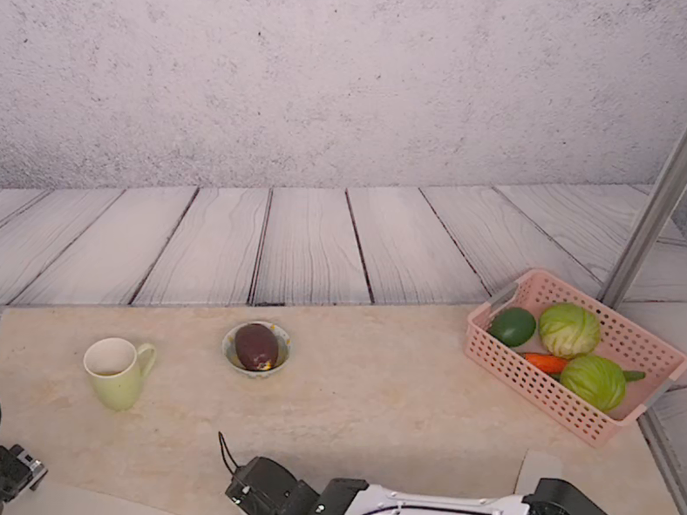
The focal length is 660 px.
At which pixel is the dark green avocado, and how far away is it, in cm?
(513, 327), 115.1 cm
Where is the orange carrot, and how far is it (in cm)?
(548, 364), 110.8 cm
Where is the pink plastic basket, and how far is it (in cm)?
(624, 339), 111.3 cm
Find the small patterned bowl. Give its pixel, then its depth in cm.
(257, 349), 108.9 cm
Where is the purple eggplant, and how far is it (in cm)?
(256, 345), 110.0 cm
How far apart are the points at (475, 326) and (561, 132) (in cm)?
32.4
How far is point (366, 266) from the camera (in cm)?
120.3
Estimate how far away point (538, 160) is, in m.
1.047
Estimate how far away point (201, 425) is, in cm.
107.0
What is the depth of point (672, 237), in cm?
108.1
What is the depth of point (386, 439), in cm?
105.0
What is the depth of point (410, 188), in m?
1.080
